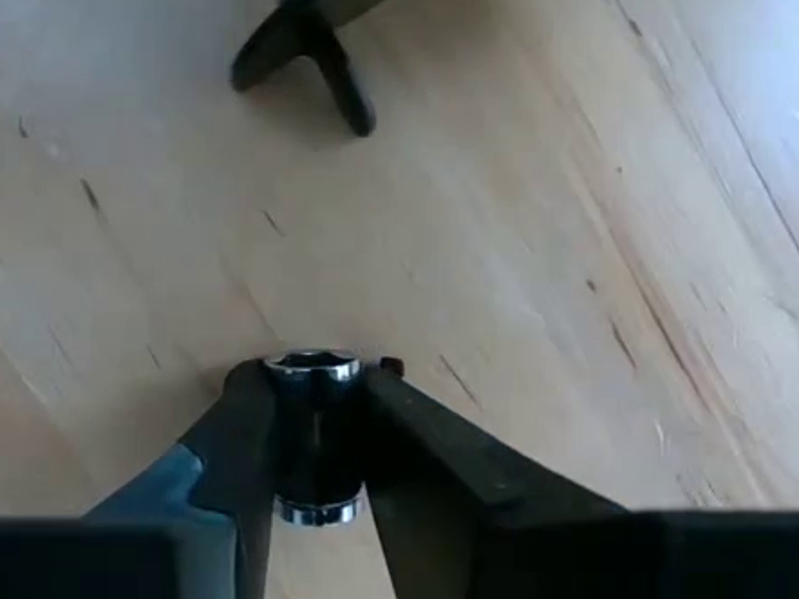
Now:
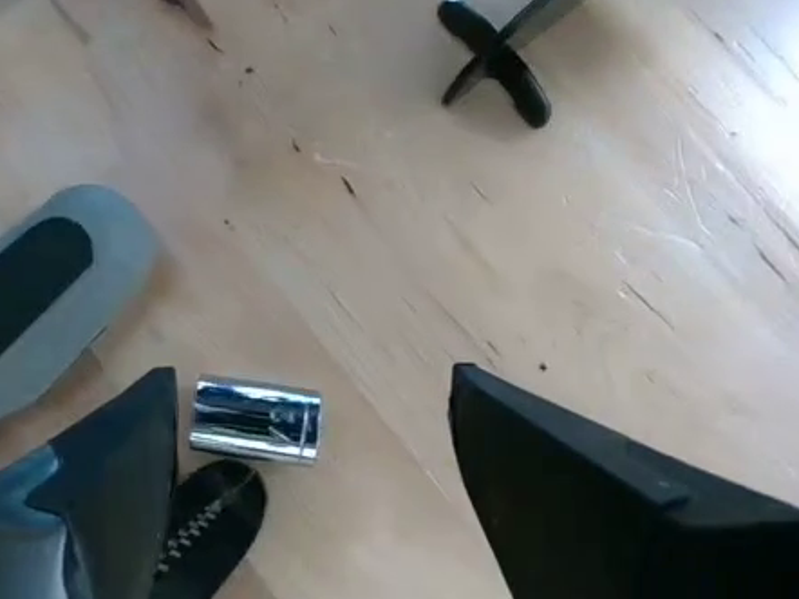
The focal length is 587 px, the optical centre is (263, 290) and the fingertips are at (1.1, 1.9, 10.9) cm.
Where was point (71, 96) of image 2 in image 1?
out of view
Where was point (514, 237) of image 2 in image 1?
[301, 275]
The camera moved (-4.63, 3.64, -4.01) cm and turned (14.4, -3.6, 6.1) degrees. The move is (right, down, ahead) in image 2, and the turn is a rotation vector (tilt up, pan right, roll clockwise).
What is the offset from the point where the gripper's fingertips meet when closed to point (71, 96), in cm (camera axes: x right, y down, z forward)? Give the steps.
In image 1: out of view, so can't triangulate
Depth ≈ 14.6 cm
Right of the camera = (x - centre x) · depth / focal length = (71 - 263) · 14.6 / 587 = -4.8 cm
Down from the camera = (y - centre y) · depth / focal length = (96 - 290) · 14.6 / 587 = -4.8 cm
From the fingertips = (right, down, depth) - fingertips = (-4.8, -4.8, 14.6) - (1.1, 1.9, 10.9) = (-5.9, -6.7, 3.7) cm
Would the fingertips close on that exact spot? no
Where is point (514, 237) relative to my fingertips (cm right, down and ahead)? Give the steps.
In image 1: (301, 275)
Lens distortion: small
Without the rotation = (301, 275) rotated by (-14.4, 3.6, -6.1) degrees = (346, 419)
Shift in y = 419 - 237 = 182 px
Pixels from centre = 419 - 290 = 129 px
Depth = (focal length · move down - pixels from centre · move ahead) / shift = (587 · 3.64 - 129 · (-4.01)) / 182 = (2136.68 - (-517.29)) / 182 = 2653.97 / 182 = 14.6 cm
Right of the camera = (x - centre x) · depth / focal length = (514 - 263) · 14.6 / 587 = 6.2 cm
Down from the camera = (y - centre y) · depth / focal length = (237 - 290) · 14.6 / 587 = -1.3 cm
From the fingertips = (right, down, depth) - fingertips = (6.2, -1.3, 14.6) - (1.1, 1.9, 10.9) = (5.1, -3.2, 3.7) cm
Would the fingertips close on that exact spot? no
